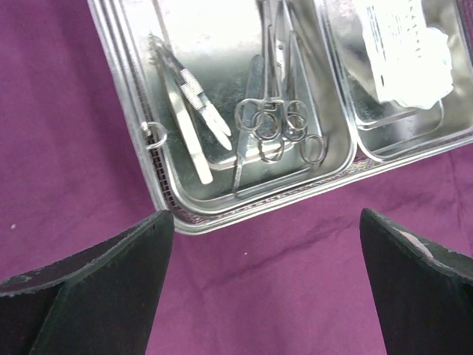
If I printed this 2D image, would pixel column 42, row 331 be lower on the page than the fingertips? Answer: Yes.
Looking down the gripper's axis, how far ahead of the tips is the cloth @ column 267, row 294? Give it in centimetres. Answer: Approx. 3 centimetres.
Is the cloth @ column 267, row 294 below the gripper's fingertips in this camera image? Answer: Yes.
